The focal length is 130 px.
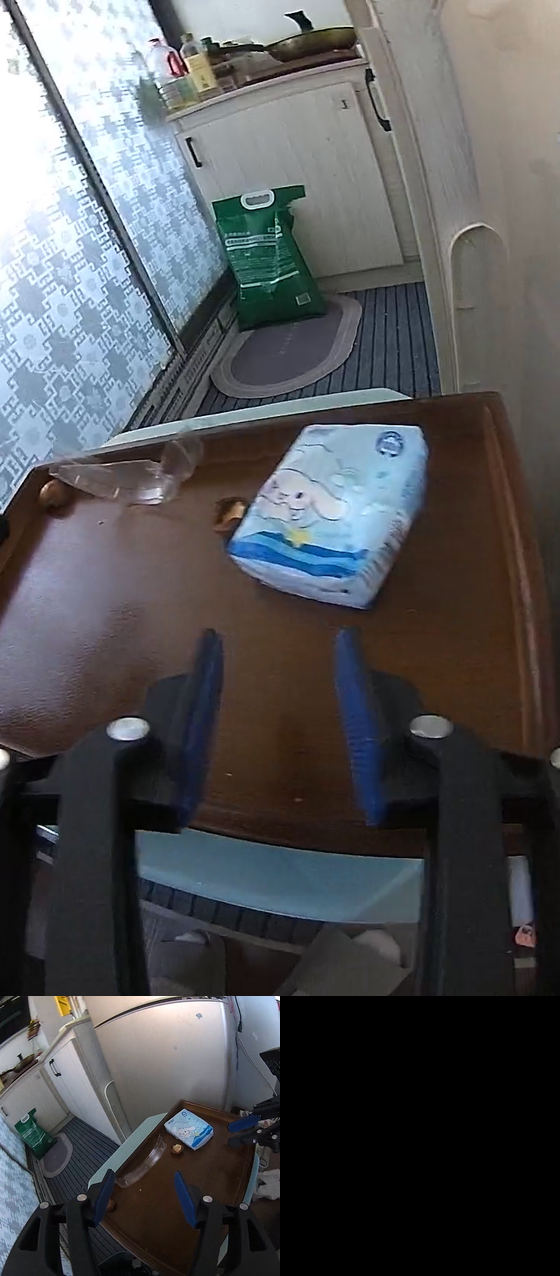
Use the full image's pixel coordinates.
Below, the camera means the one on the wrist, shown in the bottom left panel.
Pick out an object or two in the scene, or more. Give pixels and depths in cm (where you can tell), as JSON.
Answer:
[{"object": "small nutshell-like scrap", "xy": [177, 1148], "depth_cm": 20.0}, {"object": "blue-and-white tissue pack", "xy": [188, 1129], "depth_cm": 20.9}, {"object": "crumpled clear plastic wrapper", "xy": [147, 1166]}]

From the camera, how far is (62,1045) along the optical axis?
399 millimetres

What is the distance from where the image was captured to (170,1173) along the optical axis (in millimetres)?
183

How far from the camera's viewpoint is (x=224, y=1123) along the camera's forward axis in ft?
0.703

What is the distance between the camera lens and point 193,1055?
220mm

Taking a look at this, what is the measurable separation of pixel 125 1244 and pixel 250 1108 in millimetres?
784

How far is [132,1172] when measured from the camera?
0.631 ft

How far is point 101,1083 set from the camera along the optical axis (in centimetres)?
49.1

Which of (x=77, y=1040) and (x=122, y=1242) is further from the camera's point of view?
(x=77, y=1040)

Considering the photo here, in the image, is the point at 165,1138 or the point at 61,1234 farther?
the point at 61,1234

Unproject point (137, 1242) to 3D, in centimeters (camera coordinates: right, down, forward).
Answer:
(-0.4, 13.3, 12.6)

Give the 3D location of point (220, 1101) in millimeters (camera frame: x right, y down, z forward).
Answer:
(183, -80, 257)

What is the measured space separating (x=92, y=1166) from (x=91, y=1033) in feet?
2.398

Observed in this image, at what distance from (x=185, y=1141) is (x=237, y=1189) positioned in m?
0.109

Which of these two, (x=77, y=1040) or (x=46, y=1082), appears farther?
(x=46, y=1082)

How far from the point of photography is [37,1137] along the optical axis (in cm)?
93.8

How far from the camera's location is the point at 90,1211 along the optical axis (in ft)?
0.212

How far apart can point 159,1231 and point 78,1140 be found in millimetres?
1037
